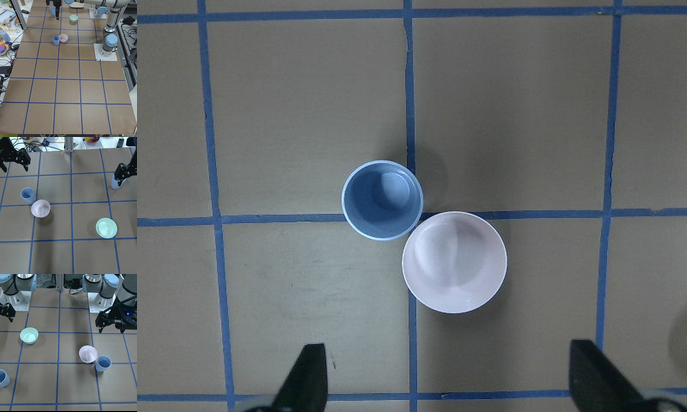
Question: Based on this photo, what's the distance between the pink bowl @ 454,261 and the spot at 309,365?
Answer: approx. 378 millimeters

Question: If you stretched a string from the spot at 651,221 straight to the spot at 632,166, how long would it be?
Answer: approx. 72 millimeters

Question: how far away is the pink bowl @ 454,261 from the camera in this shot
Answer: approx. 495 millimeters

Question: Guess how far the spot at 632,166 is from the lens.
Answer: approx. 479 millimeters

